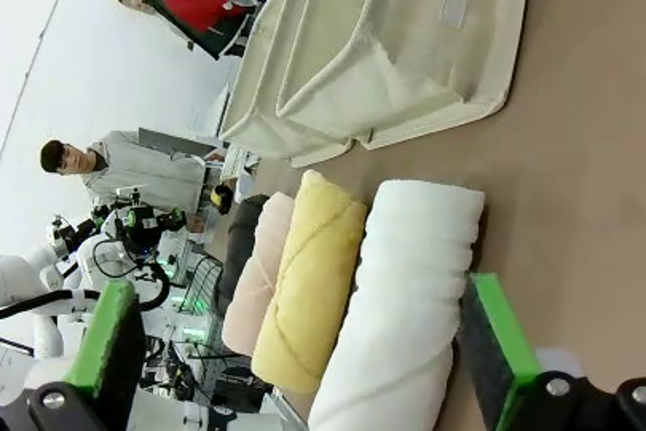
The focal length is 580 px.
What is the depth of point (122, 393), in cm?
10.8
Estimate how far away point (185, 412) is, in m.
0.97
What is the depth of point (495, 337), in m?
0.11
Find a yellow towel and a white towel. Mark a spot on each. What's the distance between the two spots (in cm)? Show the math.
Yellow towel: at (303, 318), depth: about 56.5 cm
White towel: at (378, 403), depth: about 35.4 cm
Gap in the image plane: about 5.3 cm
Depth gap = 56.5 - 35.4 = 21.1 cm
Distance = sqrt(gap in the image plane^2 + depth gap^2) = sqrt(5.3^2 + 21.1^2) = 21.8 cm
